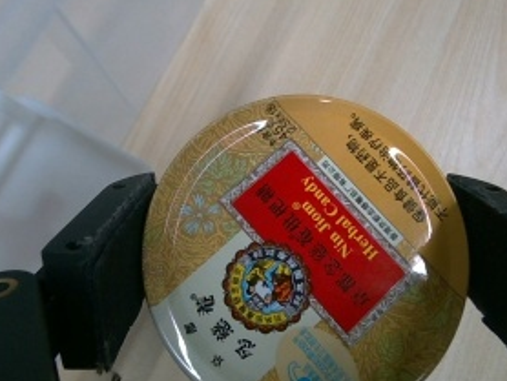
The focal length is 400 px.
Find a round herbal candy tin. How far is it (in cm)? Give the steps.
Location: (305, 250)
Opposite edges: (144, 242), (465, 242)
Size in pixels = 465 − 144 = 321 px
Real size ≈ 6.6 cm
Distance from the camera = focal length × real size ÷ size in pixels = 400 × 6.6 ÷ 321 = 8.2 cm
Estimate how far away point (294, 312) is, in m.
0.077
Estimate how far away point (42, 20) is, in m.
0.203
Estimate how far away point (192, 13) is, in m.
0.206
